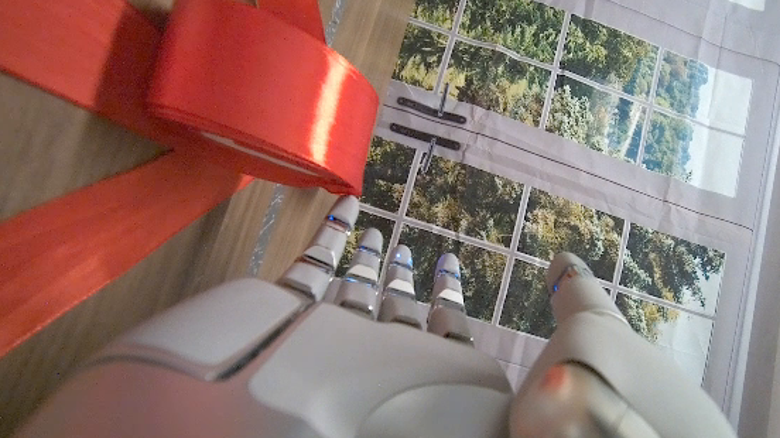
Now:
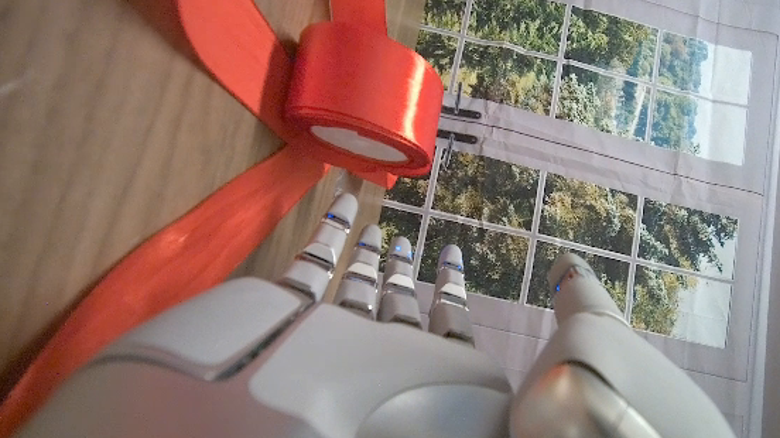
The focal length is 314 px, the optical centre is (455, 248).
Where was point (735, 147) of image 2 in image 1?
[728, 178]
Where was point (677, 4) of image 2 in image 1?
[681, 23]
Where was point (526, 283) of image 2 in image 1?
[500, 303]
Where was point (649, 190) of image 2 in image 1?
[636, 214]
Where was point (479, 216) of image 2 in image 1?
[456, 228]
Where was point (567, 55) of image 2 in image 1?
[562, 65]
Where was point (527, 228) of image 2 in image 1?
[506, 244]
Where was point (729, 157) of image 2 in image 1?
[722, 188]
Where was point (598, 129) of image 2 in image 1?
[588, 146]
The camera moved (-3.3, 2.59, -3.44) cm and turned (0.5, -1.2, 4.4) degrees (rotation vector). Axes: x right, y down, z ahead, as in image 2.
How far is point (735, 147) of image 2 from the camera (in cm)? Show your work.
Same point in image 1: (728, 178)
Lens distortion: small, but non-square pixels can throw off triangulation
Depth by eye ≈ 62.9 cm
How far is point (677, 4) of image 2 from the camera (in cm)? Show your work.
Same point in image 1: (681, 23)
Lens distortion: small, but non-square pixels can throw off triangulation
Depth by eye ≈ 65.4 cm
